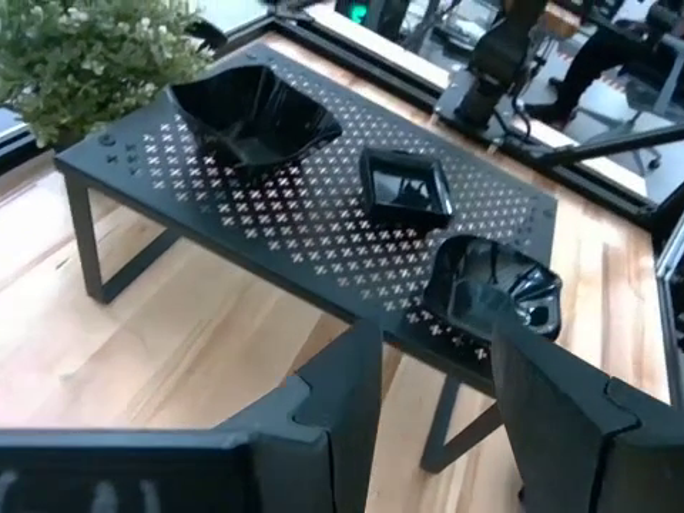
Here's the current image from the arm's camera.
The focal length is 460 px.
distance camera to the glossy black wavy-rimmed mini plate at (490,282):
308 mm
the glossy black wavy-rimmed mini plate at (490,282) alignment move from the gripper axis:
right by 47 mm, down by 63 mm
